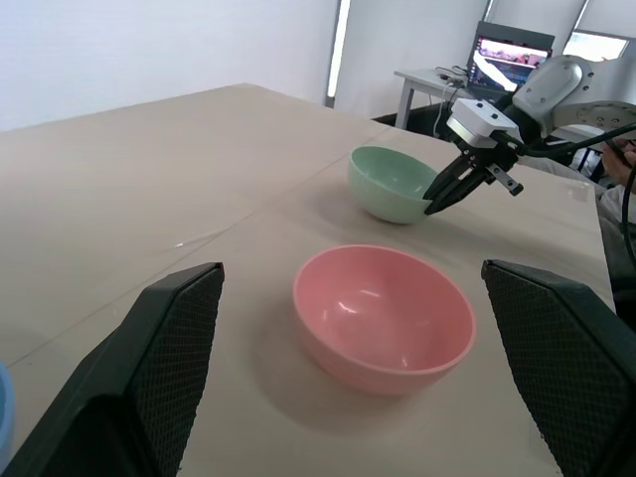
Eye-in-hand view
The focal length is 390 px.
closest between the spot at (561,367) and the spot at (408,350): spot at (561,367)
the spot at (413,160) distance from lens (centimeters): 51
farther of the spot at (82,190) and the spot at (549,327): spot at (82,190)
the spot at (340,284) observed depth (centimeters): 34
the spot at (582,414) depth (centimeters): 7
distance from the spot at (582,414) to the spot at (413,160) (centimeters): 48
